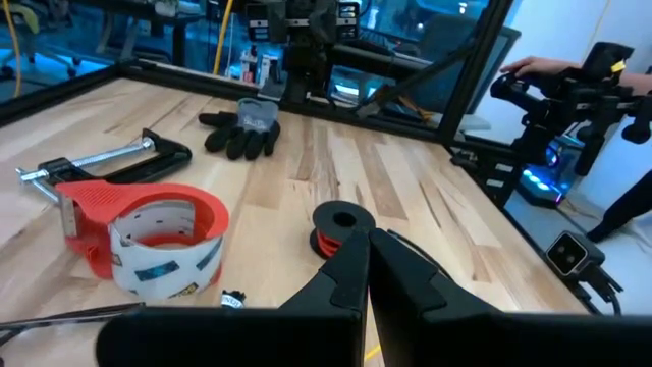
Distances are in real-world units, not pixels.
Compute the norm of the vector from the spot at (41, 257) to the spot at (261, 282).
~18.0 centimeters

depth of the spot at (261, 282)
It's about 29.9 centimeters away.

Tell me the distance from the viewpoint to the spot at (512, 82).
About 75.0 centimeters from the camera.

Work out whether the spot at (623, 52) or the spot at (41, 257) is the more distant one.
The spot at (623, 52) is further.

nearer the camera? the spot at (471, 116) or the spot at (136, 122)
That's the spot at (136, 122).

